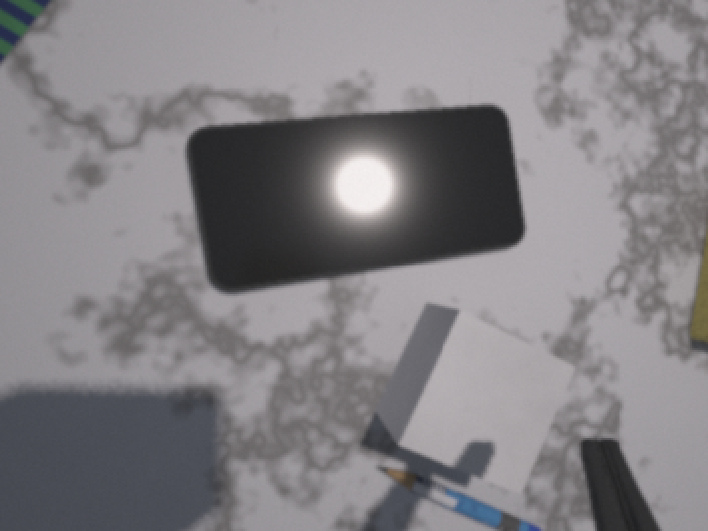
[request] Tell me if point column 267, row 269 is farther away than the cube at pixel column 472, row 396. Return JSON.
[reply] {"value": true}
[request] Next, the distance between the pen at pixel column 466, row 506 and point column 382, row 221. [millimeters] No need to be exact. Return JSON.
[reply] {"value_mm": 150}
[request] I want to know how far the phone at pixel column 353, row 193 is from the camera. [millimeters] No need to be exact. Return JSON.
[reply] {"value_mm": 272}
